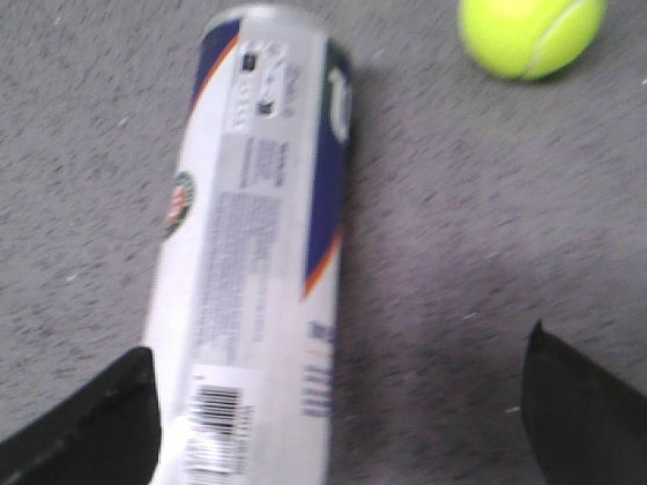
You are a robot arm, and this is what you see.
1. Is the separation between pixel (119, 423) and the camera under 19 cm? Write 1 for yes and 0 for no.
1
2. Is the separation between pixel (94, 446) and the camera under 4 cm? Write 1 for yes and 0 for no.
0
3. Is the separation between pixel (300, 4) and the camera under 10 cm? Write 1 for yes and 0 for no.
0
